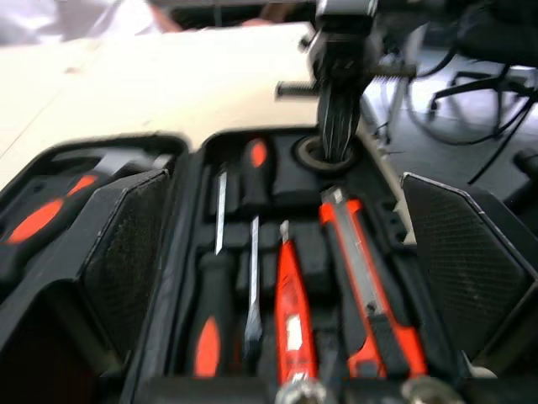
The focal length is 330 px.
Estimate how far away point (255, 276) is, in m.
0.195
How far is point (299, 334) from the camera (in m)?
0.170
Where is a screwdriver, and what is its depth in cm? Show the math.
Position in the image: (296, 353)
Endpoints: (274, 303), (307, 300)
Size in pixels = sqrt((307 - 274)^2 + (303 - 300)^2) = 33 px
Real size ≈ 1.8 cm
Depth = focal length * real size / size in pixels = 330 * 1.8 / 33 = 18.0 cm
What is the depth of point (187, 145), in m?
0.288
